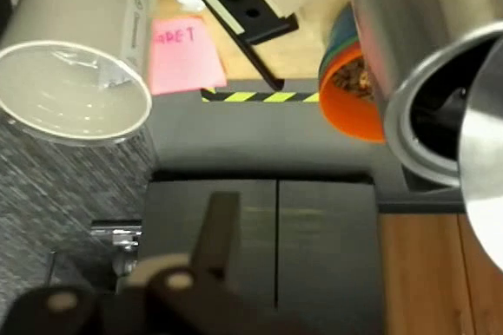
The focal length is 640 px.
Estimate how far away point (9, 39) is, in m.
0.37
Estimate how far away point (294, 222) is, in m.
2.69
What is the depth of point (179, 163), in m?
2.63
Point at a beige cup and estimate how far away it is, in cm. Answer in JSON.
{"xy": [69, 63], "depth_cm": 45.1}
